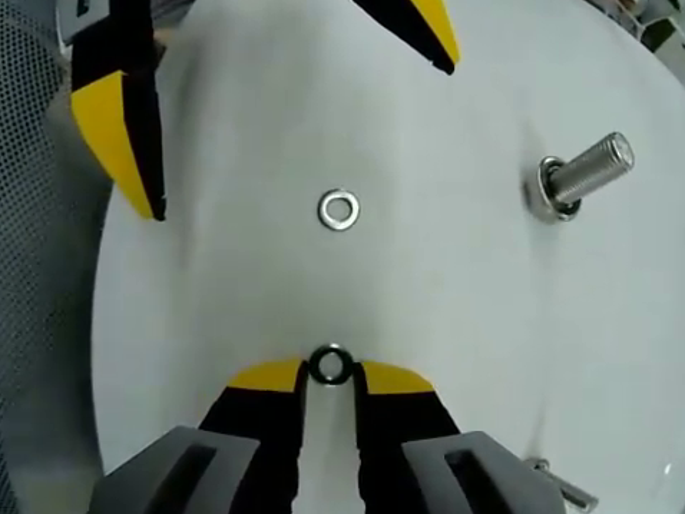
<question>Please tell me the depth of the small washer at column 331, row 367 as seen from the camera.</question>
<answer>approximately 12.4 cm</answer>
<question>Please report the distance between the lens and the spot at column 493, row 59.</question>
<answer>approximately 16.2 cm</answer>
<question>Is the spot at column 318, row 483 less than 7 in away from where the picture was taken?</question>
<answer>yes</answer>
